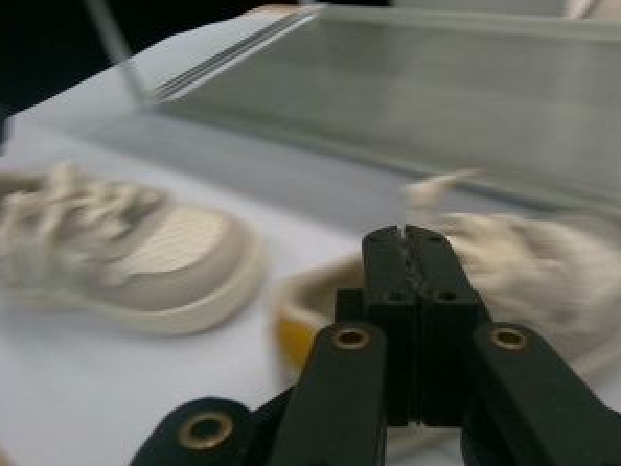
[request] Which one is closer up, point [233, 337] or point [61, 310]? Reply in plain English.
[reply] That would be point [233, 337].
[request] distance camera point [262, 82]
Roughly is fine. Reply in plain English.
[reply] About 44 cm.
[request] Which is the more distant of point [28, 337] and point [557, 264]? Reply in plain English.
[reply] Point [28, 337] is deeper.
